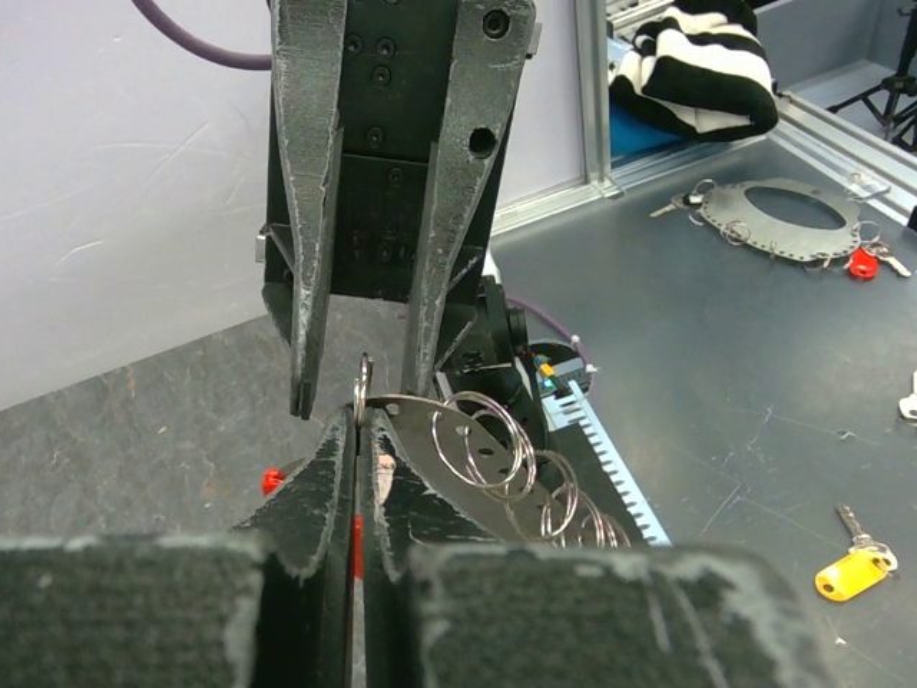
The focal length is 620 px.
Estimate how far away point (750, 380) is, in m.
0.56
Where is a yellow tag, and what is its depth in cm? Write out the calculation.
Location: (856, 572)
Endpoints: (821, 594), (879, 557)
Size in the image = √((879 - 821)² + (594 - 557)²) = 69 px
Physical size ≈ 4.8 cm
Depth = focal length · physical size / size in the image = 620 · 4.8 / 69 = 43.1 cm
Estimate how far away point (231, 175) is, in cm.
75.1
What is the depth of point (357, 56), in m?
0.18
